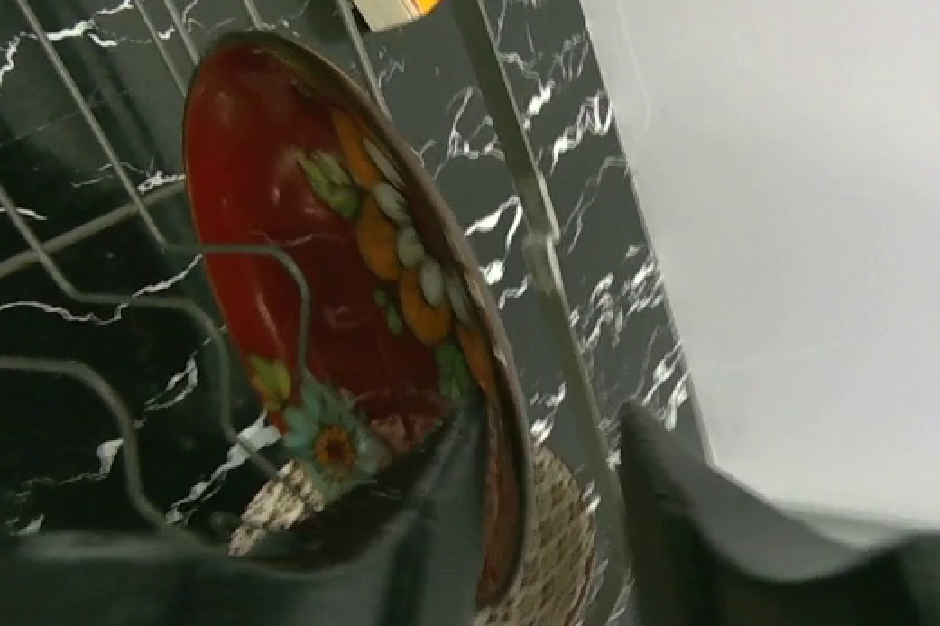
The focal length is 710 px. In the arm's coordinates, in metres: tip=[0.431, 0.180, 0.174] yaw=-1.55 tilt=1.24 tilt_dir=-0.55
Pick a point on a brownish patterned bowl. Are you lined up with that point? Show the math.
Brownish patterned bowl: at (562, 574)
Going straight down, the gripper lands at: (150, 394)
Error right in the picture ~ 0.057 m
Error up in the picture ~ -0.054 m
Picture right, in the arm's axes = (cos(yaw), sin(yaw)) = (cos(-1.55), sin(-1.55)) = (0.021, -1.000)
Picture up, in the arm's axes = (-sin(yaw), cos(yaw)) = (1.000, 0.021)
Move = error right * picture right + error up * picture up = 0.057 * (0.021, -1.000) + (-0.054) * (1.000, 0.021) = (-0.053, -0.058) m
New position = tip + move = (0.431, 0.180) + (-0.053, -0.058) = (0.378, 0.122) m
Length of the move = sqrt((-0.053)**2 + (-0.058)**2) = 0.079 m
Lined up (within 0.02 m)? 0.079 >= 0.02, so no
